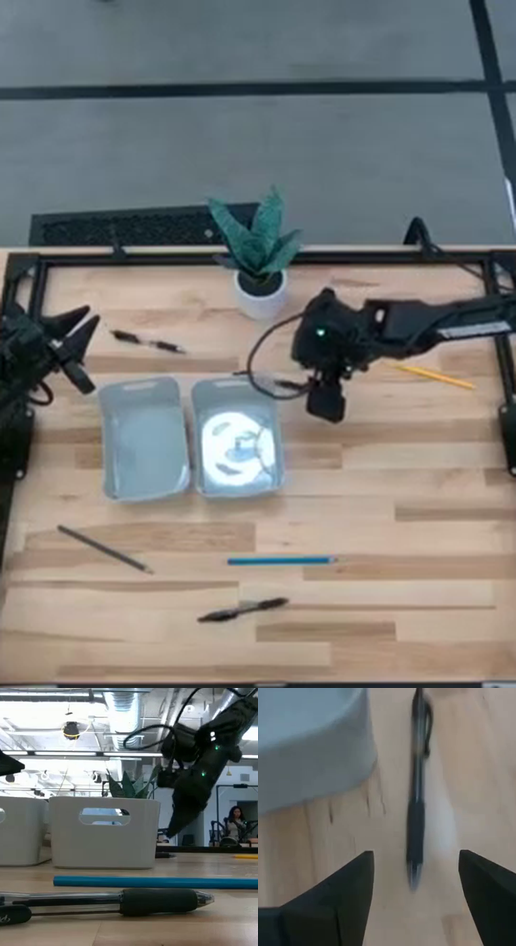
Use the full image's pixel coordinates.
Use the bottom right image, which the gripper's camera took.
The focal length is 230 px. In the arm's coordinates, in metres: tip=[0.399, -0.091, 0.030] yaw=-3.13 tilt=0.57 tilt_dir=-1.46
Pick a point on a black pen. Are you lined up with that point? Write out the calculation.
Black pen: at (416, 795)
Spot straight below the gripper: (414, 861)
Gap right in the picture ≈ 0.003 m
Gap up in the picture ≈ 0.044 m
Picture right, in the arm's axes = (cos(yaw), sin(yaw)) = (cos(-3.13), sin(-3.13)) = (-1.000, -0.012)
Picture up, in the arm's axes = (-sin(yaw), cos(yaw)) = (0.012, -1.000)
Move = gap right · picture right + gap up · picture up = 0.003 · (-1.000, -0.012) + 0.044 · (0.012, -1.000) = (-0.002, -0.044) m
Target = tip + move = (0.399, -0.091) + (-0.002, -0.044) = (0.397, -0.135) m
Length of the move = √((-0.002)² + (-0.044)²) = 0.044 m
Lined up (within 0.02 m)? 0.044 ≥ 0.02, so no
